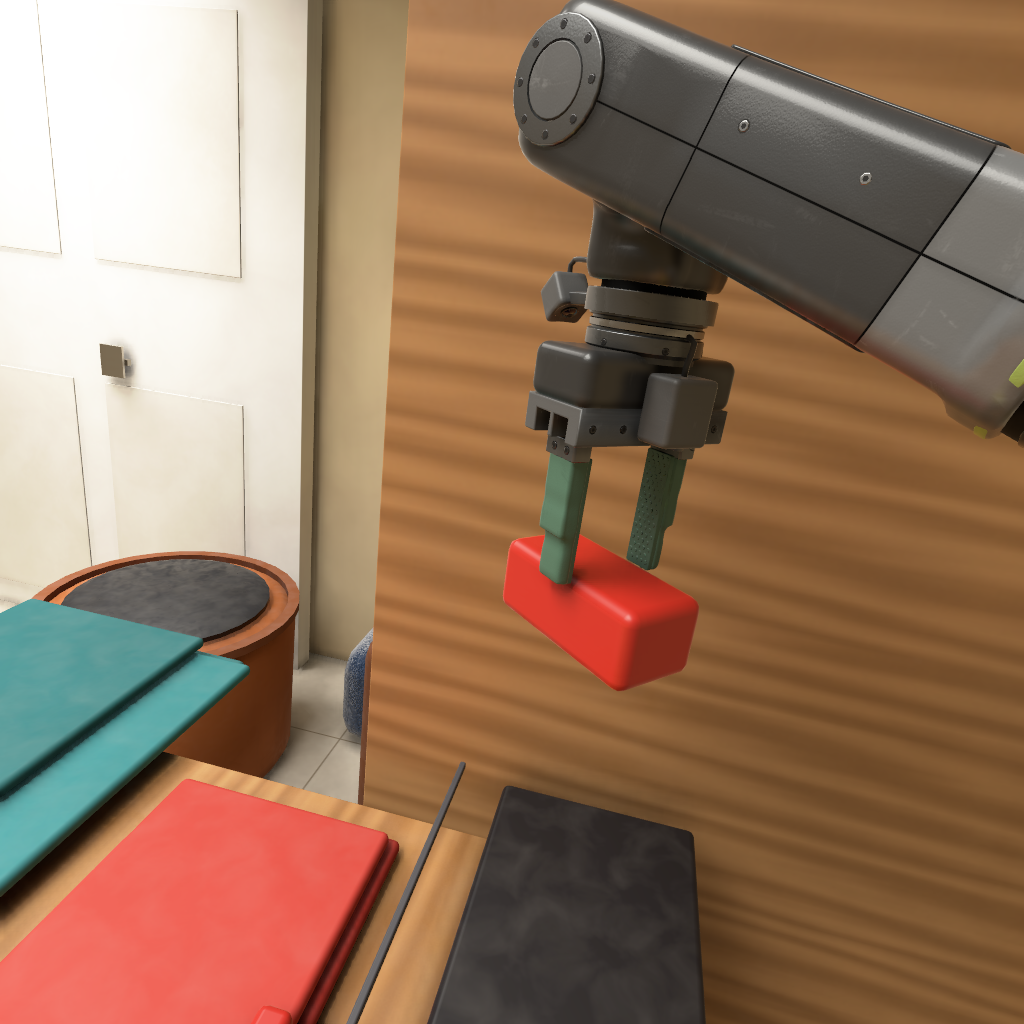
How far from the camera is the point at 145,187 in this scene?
1.91 meters

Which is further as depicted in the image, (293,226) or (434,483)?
(293,226)

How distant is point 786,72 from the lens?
0.677ft

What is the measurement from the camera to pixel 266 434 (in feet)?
6.80

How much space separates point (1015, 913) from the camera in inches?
28.40

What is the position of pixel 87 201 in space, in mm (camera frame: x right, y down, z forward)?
(-1279, -935, 1967)

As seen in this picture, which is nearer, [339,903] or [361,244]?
[339,903]

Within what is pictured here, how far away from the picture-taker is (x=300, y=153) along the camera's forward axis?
5.886 feet

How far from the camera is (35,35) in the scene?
1848 millimetres

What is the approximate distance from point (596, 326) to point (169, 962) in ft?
2.10

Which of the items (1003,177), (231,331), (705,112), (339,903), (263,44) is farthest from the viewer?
(231,331)

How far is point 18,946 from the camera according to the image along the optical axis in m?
0.57

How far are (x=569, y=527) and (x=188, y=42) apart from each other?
6.904ft

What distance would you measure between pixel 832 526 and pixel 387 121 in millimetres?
1762

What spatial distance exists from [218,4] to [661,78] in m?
2.08

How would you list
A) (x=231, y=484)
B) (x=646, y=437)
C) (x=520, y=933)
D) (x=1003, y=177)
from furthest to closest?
(x=231, y=484) > (x=520, y=933) > (x=646, y=437) > (x=1003, y=177)

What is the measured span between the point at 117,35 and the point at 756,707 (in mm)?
2312

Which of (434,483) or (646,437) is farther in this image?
(434,483)

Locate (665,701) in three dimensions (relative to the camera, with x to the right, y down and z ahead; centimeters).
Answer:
(17.3, 21.3, 73.6)

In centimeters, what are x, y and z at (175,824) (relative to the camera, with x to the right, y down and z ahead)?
(-36.4, 33.8, 70.6)

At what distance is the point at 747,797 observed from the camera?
2.459 ft

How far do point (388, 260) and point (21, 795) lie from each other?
1635 millimetres

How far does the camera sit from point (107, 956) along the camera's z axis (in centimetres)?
56.8
